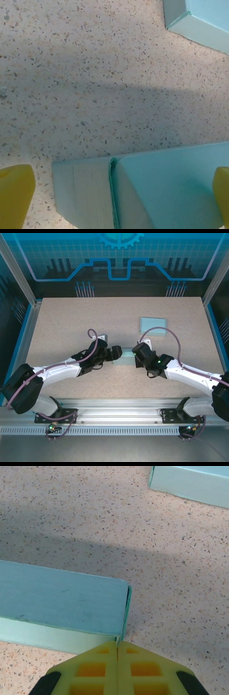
What planar nudge makes the fingers point straight at the paper box at 179,187? No need to be exact.
1in right and 0in down, roughly.
